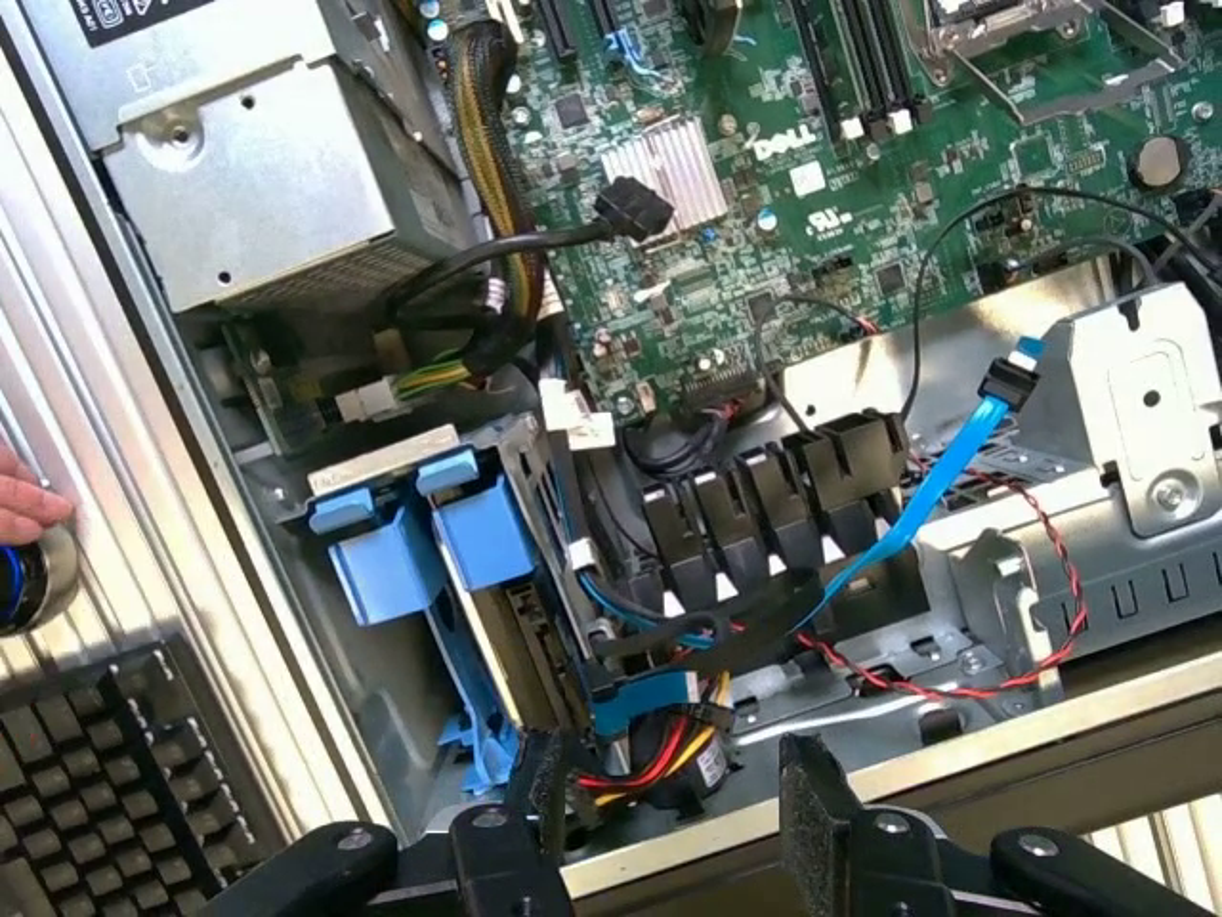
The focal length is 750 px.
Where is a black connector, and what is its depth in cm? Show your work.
Pixel: (638, 214)
Endpoints: (603, 188), (659, 231)
Apparent size = √((659 − 603)² + (231 − 188)²) = 71 px
Real size ≈ 2.5 cm
Distance from the camera = focal length × real size / apparent size = 750 × 2.5 / 71 = 26.4 cm
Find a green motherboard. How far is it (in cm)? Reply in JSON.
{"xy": [829, 214], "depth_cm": 33.2}
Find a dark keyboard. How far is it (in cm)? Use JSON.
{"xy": [134, 812], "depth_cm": 36.3}
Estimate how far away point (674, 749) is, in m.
0.22
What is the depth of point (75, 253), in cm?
35.8
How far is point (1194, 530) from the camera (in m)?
0.27
